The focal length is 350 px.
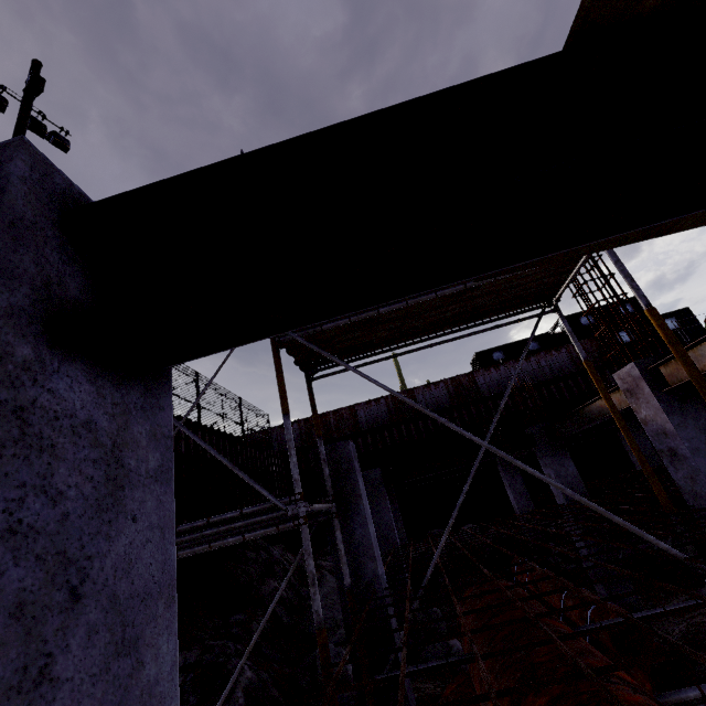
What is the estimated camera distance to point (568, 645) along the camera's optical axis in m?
2.97

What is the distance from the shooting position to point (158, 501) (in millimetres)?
1028

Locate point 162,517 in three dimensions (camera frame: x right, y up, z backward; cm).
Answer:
(-55, -48, -103)

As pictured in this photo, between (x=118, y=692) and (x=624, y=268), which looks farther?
(x=624, y=268)

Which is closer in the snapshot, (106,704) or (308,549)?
(106,704)

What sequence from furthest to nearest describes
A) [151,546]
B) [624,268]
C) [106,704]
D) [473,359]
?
[473,359]
[624,268]
[151,546]
[106,704]

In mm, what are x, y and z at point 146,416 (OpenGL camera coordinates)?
(-633, -194, -1080)

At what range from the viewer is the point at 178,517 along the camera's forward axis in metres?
10.2

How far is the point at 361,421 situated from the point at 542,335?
16.6 metres

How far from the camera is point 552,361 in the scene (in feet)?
73.6

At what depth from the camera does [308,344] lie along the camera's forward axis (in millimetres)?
4086

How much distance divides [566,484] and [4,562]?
10916mm

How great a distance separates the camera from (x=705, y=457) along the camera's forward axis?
15.2ft

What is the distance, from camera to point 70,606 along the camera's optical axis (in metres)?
0.70

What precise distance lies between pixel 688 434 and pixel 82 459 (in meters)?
6.56

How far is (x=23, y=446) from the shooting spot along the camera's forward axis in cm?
70

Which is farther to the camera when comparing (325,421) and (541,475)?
(325,421)

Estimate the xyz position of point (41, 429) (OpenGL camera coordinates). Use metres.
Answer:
(-0.66, -0.16, -0.75)

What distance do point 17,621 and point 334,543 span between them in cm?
488

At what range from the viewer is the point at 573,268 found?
4664 millimetres

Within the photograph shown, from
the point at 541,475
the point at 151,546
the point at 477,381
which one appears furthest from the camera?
the point at 477,381

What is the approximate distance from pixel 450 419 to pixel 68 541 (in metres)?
20.2

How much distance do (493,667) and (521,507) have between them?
38.6 feet
